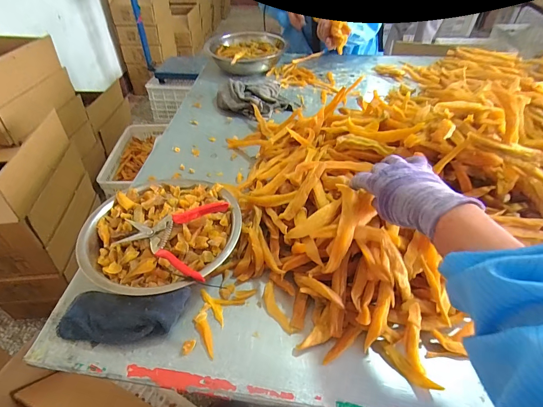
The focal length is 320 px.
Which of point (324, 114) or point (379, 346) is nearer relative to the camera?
point (379, 346)

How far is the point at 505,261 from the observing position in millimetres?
270

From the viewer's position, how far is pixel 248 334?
0.464 metres

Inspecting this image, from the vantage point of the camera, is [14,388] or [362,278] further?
[14,388]

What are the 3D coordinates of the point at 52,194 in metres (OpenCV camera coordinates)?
(-0.751, -0.032, 1.042)

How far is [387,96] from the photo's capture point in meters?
1.011

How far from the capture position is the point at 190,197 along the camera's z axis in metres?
0.565

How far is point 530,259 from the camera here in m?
0.263

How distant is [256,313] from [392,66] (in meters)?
1.020

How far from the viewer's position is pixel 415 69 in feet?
3.734

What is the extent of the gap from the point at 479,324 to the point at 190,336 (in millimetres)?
351

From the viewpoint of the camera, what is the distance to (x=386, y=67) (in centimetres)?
114.4

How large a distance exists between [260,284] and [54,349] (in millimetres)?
316

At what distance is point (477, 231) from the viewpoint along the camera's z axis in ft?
1.089

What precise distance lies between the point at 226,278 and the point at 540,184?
0.531 m

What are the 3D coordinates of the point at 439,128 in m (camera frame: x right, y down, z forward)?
(0.275, -0.123, 0.555)

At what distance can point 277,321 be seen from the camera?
48.2 centimetres

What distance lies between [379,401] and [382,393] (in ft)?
0.036

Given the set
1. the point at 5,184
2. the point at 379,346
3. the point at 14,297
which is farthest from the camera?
the point at 14,297

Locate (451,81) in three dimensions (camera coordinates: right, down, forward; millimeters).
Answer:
(492, -336, 924)

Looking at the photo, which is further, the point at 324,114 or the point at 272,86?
the point at 272,86

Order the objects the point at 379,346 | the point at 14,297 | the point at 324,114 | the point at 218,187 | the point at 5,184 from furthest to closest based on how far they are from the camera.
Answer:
the point at 14,297, the point at 5,184, the point at 324,114, the point at 218,187, the point at 379,346

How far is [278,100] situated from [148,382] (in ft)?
2.604
